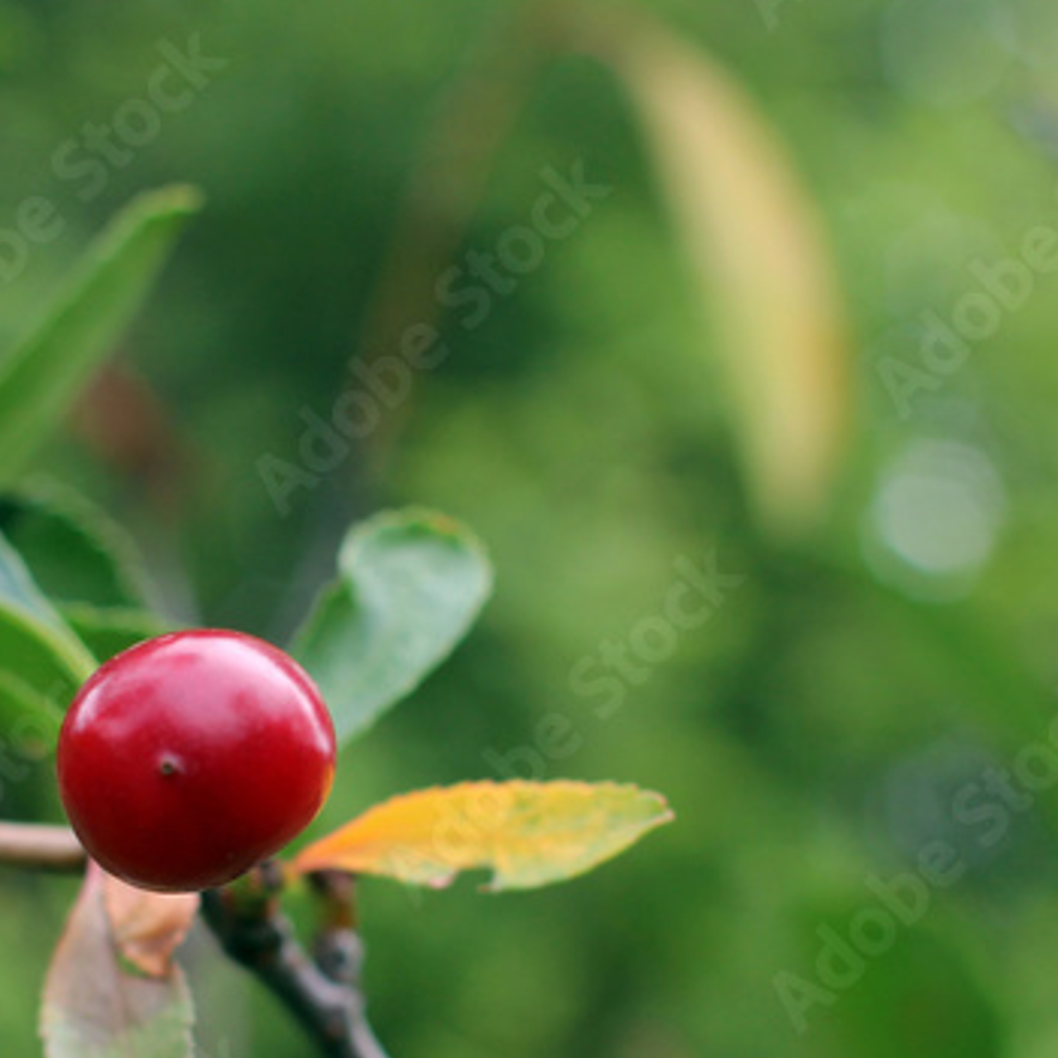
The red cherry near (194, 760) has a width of 1.3 cm.
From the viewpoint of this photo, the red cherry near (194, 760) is 11.1 cm away.
